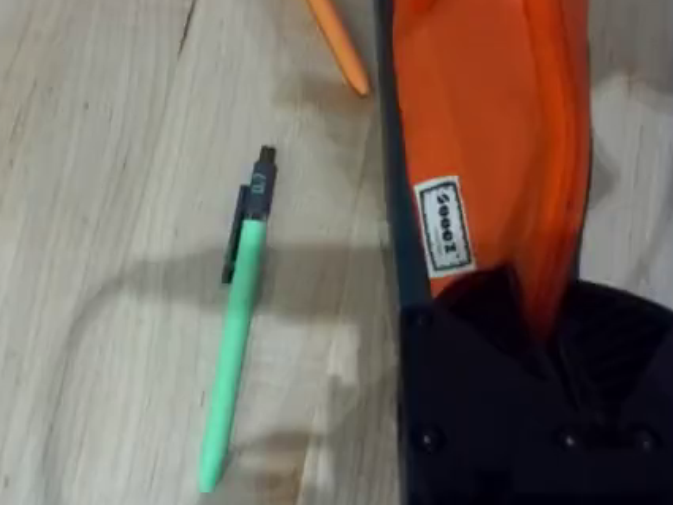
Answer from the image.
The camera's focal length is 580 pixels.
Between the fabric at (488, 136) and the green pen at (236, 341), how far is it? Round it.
13 cm
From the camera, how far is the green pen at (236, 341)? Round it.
25 cm
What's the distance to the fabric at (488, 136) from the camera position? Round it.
20 cm
